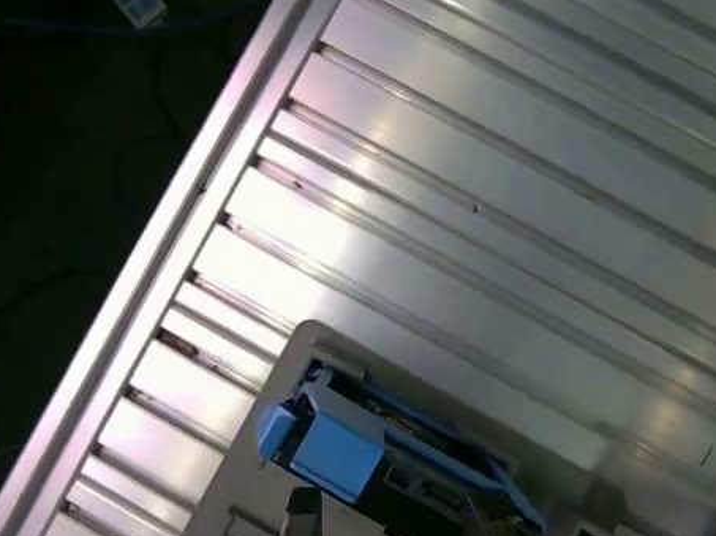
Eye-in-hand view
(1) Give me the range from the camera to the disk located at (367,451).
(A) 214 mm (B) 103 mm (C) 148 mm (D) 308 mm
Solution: (A)
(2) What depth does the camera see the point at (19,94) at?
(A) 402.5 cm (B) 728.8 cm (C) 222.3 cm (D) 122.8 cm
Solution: (D)
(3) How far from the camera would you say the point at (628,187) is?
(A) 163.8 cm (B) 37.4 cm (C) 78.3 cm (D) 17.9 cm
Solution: (B)
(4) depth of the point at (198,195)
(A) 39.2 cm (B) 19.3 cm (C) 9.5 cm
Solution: (A)
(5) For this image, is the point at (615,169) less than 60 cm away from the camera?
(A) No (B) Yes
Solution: (B)
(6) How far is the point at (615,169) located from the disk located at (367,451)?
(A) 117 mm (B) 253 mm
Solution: (B)
